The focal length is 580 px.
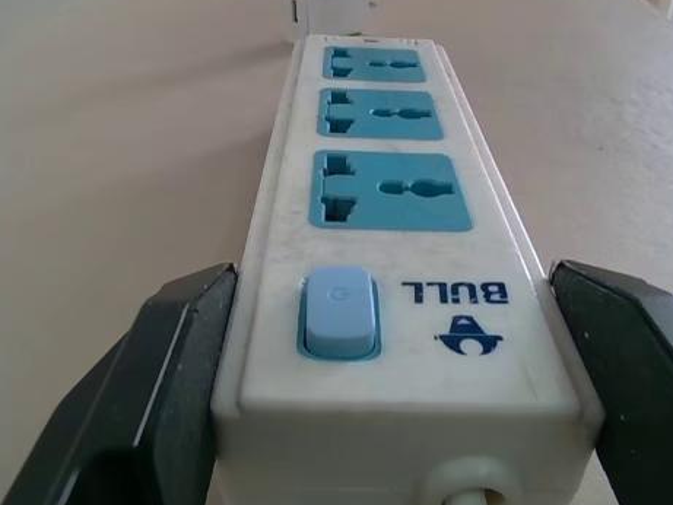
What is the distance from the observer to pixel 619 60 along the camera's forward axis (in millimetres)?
298

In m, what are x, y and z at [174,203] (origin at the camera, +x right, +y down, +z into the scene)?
(-0.054, -0.016, 0.193)

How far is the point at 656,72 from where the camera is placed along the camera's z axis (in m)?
0.283

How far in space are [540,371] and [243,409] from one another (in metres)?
0.044

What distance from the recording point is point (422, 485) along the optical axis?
89 millimetres

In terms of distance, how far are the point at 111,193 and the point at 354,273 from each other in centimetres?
13.0

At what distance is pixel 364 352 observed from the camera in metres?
0.088

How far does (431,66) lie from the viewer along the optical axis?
199 millimetres

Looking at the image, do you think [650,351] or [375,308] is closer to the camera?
[650,351]

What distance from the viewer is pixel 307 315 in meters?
0.090

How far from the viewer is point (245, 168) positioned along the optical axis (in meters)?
0.213

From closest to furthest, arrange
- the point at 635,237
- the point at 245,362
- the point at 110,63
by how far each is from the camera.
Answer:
1. the point at 245,362
2. the point at 635,237
3. the point at 110,63

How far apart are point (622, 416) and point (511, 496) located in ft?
0.073

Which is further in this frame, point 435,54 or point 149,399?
point 435,54

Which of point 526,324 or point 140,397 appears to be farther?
point 526,324

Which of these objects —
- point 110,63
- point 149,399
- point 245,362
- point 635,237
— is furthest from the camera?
point 110,63

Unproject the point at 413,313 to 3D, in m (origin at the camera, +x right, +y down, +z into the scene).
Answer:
(0.013, 0.010, 0.096)

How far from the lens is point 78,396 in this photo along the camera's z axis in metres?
0.066

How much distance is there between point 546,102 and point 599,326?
19.3 centimetres

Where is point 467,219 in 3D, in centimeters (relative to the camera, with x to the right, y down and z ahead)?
(2.7, -0.7, 12.0)

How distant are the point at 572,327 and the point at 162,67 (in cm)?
26.4

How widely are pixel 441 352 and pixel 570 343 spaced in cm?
2.1

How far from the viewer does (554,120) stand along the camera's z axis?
240 millimetres
